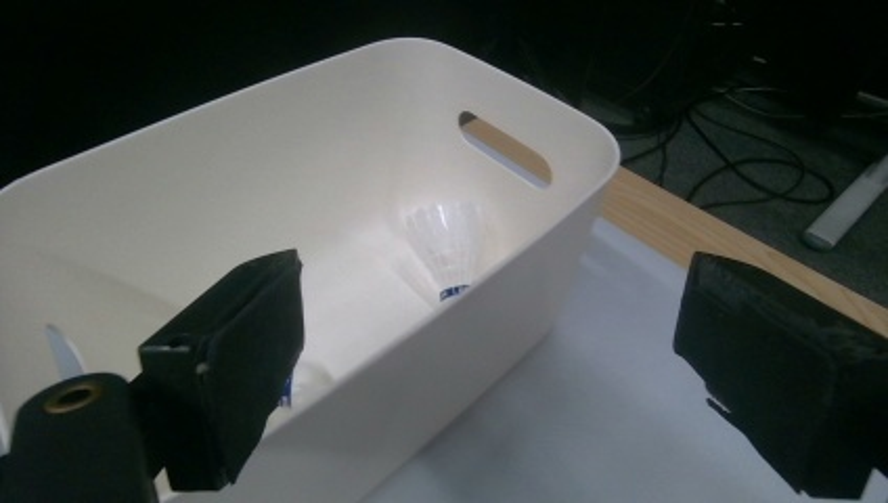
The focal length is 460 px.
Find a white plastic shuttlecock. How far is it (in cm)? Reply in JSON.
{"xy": [445, 225], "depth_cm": 36.5}
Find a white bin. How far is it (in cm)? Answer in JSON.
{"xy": [298, 164], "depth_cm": 30.3}
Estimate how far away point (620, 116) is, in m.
1.540
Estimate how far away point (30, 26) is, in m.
0.790
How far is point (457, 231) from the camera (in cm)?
35.8
